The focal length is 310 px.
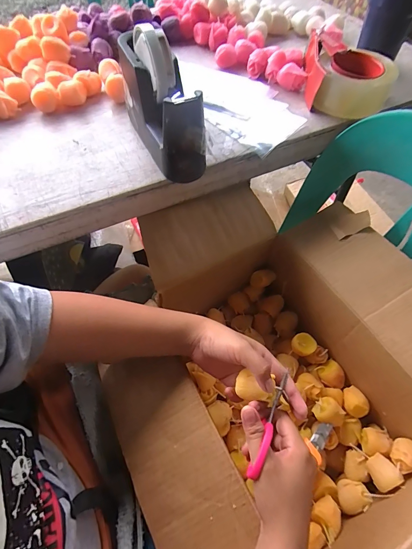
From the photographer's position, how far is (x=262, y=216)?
0.497 metres

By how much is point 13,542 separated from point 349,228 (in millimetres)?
531

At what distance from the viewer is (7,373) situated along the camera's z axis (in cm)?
29.4

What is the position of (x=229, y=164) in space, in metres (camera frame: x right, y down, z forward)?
(0.034, -0.157, 0.435)

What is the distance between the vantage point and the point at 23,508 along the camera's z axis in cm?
24.1

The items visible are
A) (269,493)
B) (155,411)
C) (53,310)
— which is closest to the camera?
(269,493)

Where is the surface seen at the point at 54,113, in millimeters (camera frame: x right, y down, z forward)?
(-237, -251, 476)

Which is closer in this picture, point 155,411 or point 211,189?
point 155,411

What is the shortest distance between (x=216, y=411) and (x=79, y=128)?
481 mm

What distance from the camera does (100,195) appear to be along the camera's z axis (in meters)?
0.389

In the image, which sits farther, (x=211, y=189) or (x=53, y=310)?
(x=211, y=189)

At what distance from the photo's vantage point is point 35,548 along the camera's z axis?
0.234 meters

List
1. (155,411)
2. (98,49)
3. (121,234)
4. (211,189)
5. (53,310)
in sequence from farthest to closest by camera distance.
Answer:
(121,234)
(98,49)
(211,189)
(155,411)
(53,310)

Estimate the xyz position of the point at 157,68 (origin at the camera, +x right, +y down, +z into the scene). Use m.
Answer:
(-0.056, -0.239, 0.354)

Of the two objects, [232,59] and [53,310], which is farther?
[232,59]

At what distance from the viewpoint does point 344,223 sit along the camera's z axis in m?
0.494

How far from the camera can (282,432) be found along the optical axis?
323mm

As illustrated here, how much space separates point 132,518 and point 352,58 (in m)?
0.714

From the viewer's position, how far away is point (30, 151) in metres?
0.423

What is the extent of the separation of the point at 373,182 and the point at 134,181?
4.732ft

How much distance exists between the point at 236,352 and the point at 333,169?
14.06 inches

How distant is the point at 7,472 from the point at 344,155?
1.844ft

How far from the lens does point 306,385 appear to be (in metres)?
0.486
